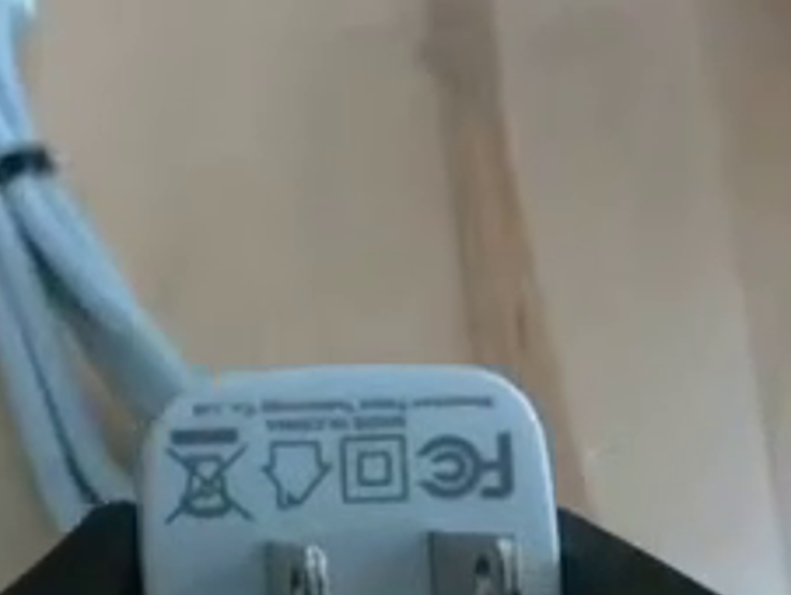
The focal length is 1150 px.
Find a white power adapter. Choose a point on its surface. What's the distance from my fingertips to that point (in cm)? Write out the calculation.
Where the fingertips would meet: pixel (355, 570), depth ≈ 10.9 cm
White power adapter: pixel (344, 484), depth ≈ 8.8 cm
Forward = object depth − fingertip depth = 8.8 − 10.9 = -2.1 cm
Right of the fingertips ≈ -0.3 cm
Down from the fingertips ≈ -1.0 cm
Straight-line distance = √(forward² + right² + down²) = √((-2.1)² + (-0.3)² + (-1.0)²) = 2.3 cm
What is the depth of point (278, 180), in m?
0.167
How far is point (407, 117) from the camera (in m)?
0.179
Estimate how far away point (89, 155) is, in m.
0.157
